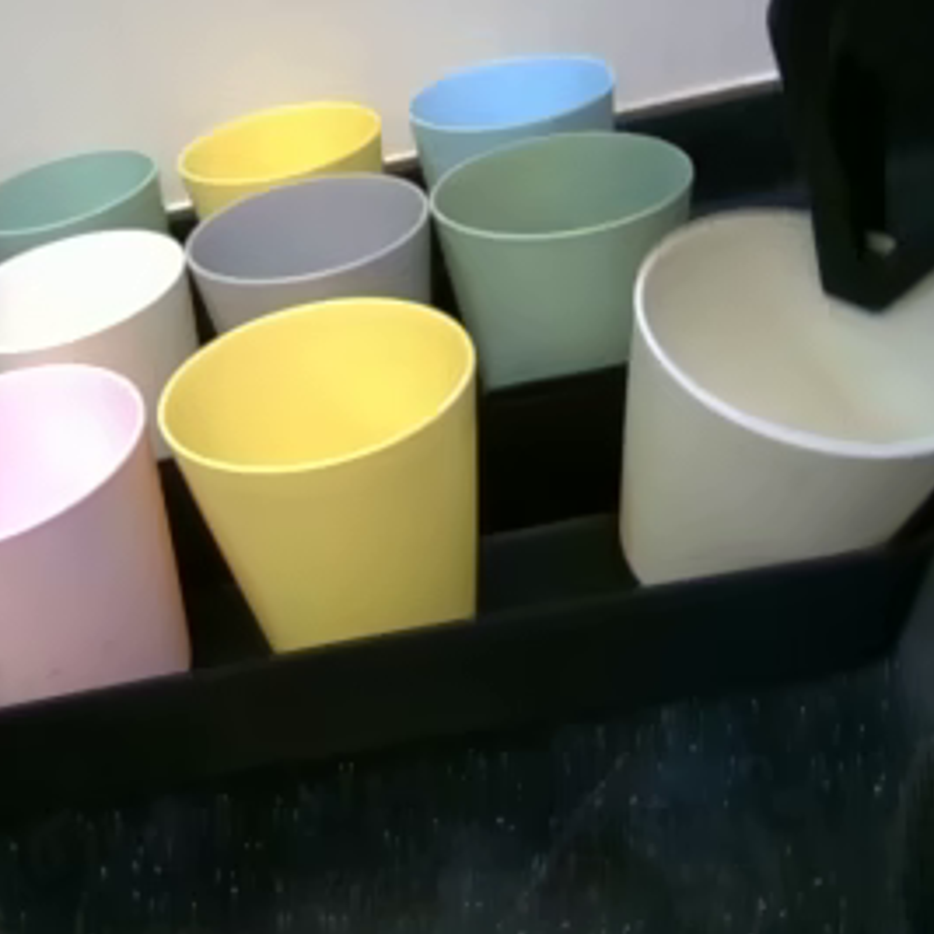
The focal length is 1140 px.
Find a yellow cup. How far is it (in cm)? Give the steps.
Pixel: (320, 400)
Edges: (302, 309), (362, 636)
Span in pixels = sqrt((362 - 302)**2 + (636 - 309)**2) = 332 px
Actual span ~ 8.6 cm
Depth = focal length * actual span / span in pixels = 1140 * 8.6 / 332 = 29.5 cm
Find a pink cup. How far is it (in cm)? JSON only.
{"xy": [1, 487], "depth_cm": 30.3}
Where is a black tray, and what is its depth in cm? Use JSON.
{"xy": [585, 641], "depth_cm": 26.5}
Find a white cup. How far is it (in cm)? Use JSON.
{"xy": [809, 400], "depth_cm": 27.1}
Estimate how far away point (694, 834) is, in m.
0.249
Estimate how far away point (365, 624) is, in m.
0.275
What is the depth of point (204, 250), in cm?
36.4
